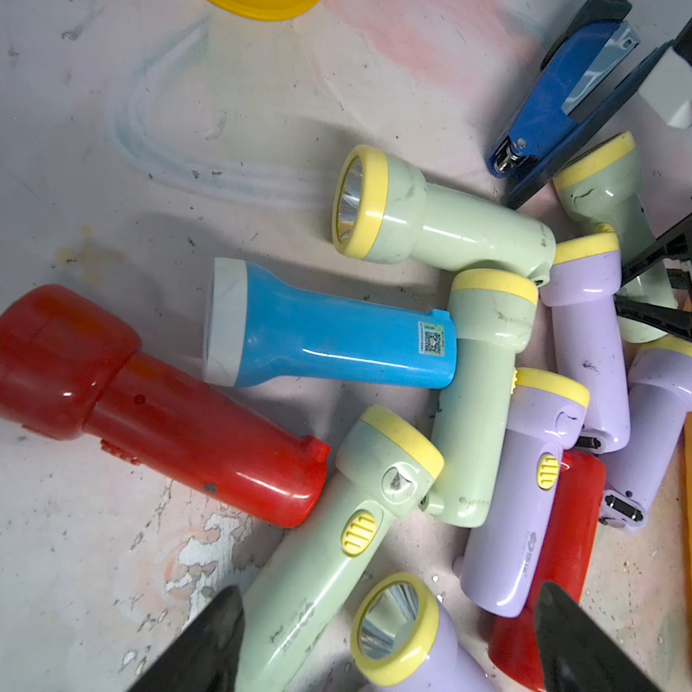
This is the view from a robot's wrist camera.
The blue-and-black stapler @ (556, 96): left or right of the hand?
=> right
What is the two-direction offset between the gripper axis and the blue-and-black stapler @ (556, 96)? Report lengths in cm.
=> 9.9 centimetres to the right, then 11.7 centimetres up
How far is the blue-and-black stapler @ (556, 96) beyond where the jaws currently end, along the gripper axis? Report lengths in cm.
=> 21.0 centimetres
